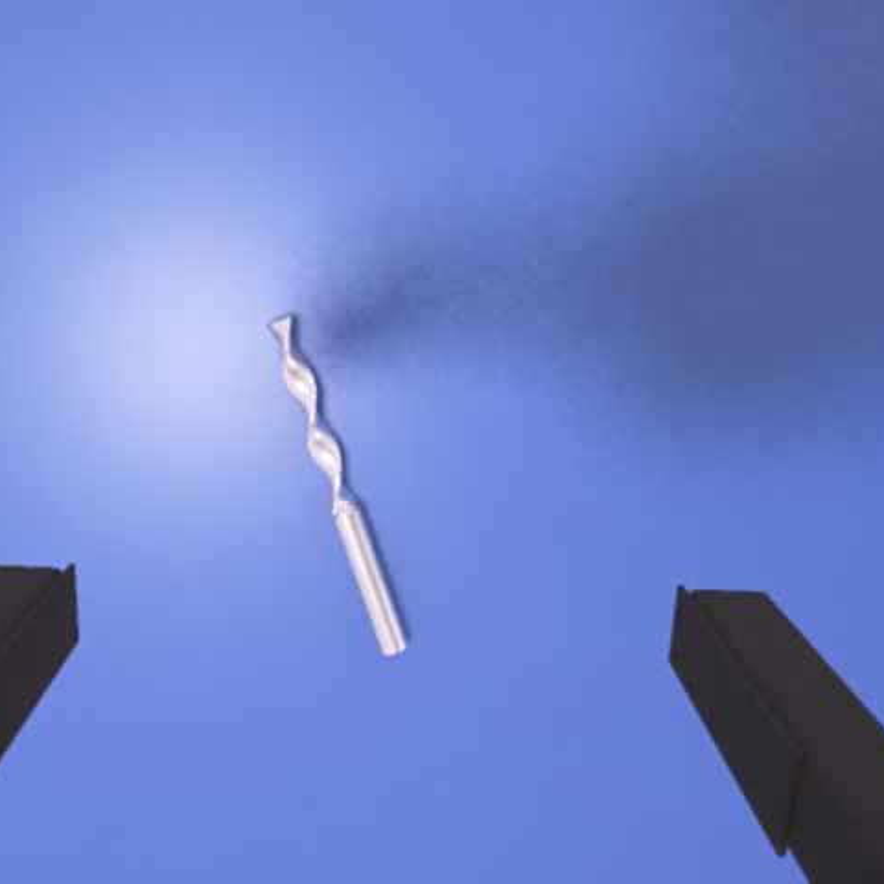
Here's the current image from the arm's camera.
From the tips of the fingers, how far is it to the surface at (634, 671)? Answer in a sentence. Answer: The surface at (634, 671) sits 161 mm from the gripper's fingertips.
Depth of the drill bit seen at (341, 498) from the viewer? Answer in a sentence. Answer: The distance from the camera to the drill bit seen at (341, 498) is 255 mm.
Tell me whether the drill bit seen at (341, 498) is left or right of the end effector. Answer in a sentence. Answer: Horizontally, the drill bit seen at (341, 498) is offset from the gripper to the left.
